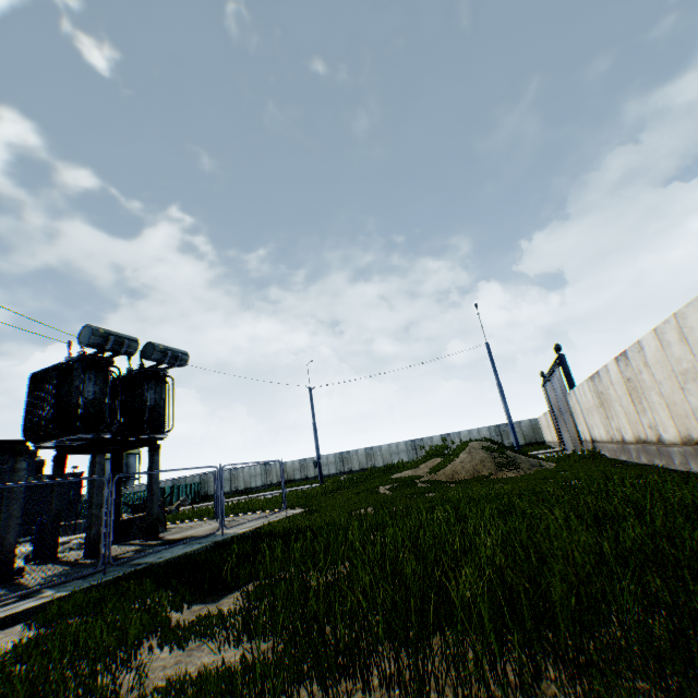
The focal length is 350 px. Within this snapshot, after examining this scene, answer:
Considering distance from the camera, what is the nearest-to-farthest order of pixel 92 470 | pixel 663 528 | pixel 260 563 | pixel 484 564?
pixel 484 564
pixel 663 528
pixel 260 563
pixel 92 470

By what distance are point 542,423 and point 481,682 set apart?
4181 cm

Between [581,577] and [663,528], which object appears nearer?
[581,577]

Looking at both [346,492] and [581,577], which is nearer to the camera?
[581,577]

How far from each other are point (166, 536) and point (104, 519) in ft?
20.5

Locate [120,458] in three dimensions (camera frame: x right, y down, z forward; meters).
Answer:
(-9.63, 4.62, 14.71)

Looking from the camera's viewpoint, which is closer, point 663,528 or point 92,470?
point 663,528

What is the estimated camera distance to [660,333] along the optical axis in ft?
28.4

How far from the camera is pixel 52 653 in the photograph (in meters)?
3.86

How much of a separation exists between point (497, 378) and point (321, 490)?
42.0 feet

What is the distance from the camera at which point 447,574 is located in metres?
4.01

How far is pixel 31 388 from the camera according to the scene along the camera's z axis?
12422mm

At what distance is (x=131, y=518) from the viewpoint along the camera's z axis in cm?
1434

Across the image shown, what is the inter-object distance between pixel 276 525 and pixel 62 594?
5.69m

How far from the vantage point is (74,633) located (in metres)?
4.54

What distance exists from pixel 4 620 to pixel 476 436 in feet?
148

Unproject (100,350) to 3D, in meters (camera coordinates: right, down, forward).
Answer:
(-8.96, 0.06, 12.60)

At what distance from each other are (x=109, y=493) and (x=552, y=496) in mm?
10373

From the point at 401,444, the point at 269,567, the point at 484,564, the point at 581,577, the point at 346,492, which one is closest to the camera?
the point at 581,577

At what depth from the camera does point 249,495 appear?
123 ft

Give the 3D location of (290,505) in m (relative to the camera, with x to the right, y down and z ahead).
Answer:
(-2.72, 7.31, 16.30)

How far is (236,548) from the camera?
313 inches

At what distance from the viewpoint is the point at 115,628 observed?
4.58m
